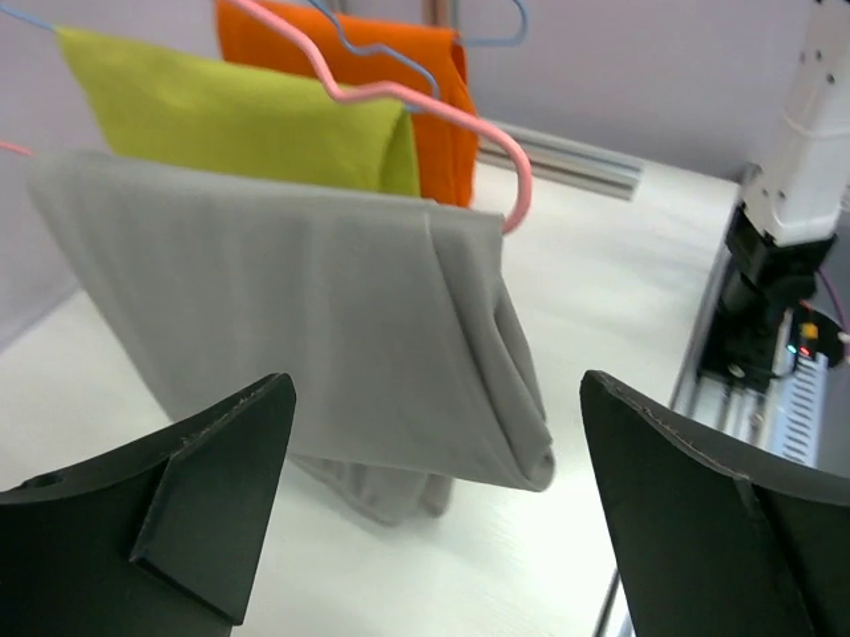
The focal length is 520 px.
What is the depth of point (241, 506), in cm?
11.1
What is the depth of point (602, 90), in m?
0.798
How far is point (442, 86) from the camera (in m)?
0.445
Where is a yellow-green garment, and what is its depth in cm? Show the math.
Location: (169, 106)
Edges: (83, 88), (414, 154)
Apparent span = sqrt((414 - 83)**2 + (154 - 88)**2) = 338 px
True span ~ 29.0 cm
Distance from the camera = focal length * true span / apparent span = 520 * 29.0 / 338 = 44.6 cm
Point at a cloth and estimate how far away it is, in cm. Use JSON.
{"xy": [446, 146], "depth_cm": 47.8}
